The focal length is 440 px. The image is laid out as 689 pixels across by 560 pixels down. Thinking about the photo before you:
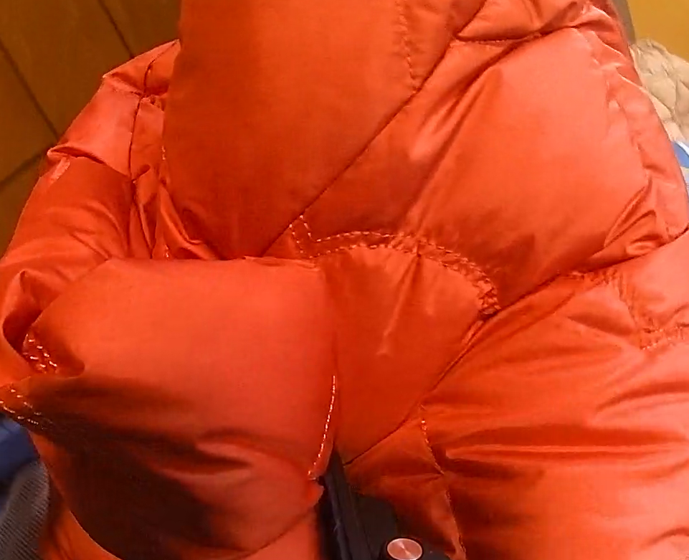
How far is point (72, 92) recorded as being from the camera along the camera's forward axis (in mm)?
911

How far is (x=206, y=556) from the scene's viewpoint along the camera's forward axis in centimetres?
6.3

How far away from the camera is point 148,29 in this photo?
44.29 inches

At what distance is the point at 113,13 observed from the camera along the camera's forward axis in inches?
39.36

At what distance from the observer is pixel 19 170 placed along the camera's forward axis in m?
0.797

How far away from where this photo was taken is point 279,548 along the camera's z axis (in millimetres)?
70
